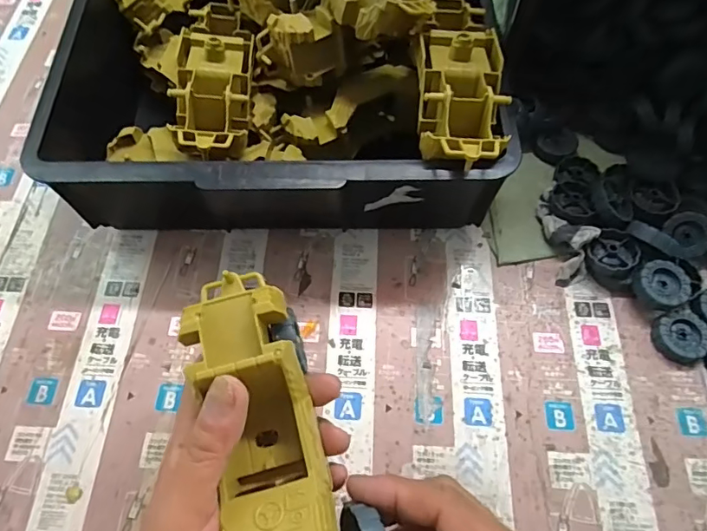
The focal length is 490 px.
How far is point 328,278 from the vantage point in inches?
16.01

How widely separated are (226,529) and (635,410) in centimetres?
29.9

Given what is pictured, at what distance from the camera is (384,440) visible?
350 mm

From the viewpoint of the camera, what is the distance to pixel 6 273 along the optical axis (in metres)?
0.408

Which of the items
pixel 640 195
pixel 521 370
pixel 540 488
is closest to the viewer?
pixel 540 488

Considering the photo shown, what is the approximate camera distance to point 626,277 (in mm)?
392

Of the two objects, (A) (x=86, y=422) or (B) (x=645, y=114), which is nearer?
(A) (x=86, y=422)

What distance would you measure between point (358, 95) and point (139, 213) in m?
0.214

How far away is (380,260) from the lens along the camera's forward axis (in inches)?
16.30

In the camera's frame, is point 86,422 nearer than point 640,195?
Yes

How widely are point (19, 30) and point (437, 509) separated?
0.636m

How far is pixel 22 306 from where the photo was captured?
395 millimetres

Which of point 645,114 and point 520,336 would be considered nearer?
point 520,336

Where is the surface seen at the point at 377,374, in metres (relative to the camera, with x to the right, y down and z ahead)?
(0.018, 0.083, 0.372)

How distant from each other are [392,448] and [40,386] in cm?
26.6

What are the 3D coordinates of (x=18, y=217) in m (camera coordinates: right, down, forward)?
(-0.295, -0.042, 0.431)

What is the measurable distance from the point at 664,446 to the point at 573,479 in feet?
0.236

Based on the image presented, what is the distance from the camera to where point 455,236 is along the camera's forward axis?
0.425m

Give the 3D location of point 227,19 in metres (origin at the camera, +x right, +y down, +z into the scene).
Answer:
(-0.111, -0.217, 0.432)

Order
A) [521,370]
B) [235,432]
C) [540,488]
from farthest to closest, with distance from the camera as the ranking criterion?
1. [521,370]
2. [540,488]
3. [235,432]

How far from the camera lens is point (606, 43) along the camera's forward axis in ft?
1.418

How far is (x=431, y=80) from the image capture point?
1.128ft

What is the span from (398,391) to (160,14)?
38.0cm
